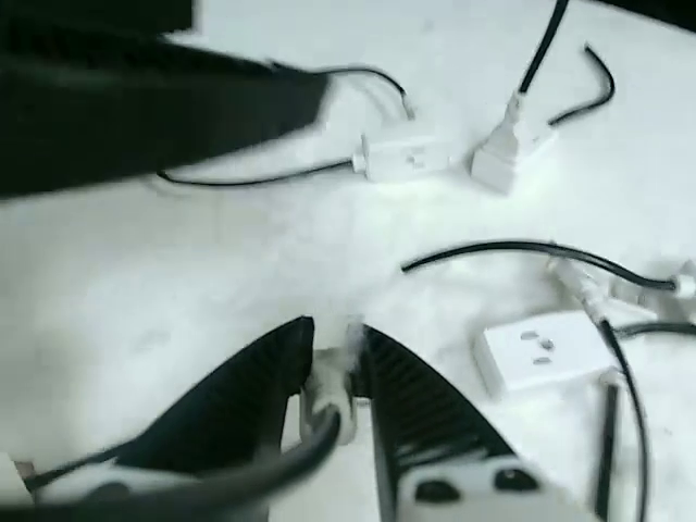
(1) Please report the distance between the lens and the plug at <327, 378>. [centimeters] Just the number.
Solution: 12.3
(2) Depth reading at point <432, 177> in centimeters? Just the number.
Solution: 29.8
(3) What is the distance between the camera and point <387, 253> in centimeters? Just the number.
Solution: 26.2
